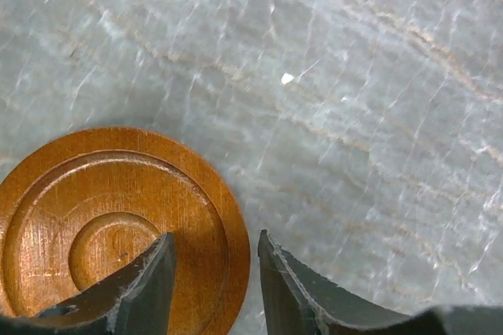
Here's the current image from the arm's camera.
Input: The brown coaster @ (x=112, y=186) closer than 3.1cm to the fingertips? Format: JSON
Output: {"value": false}
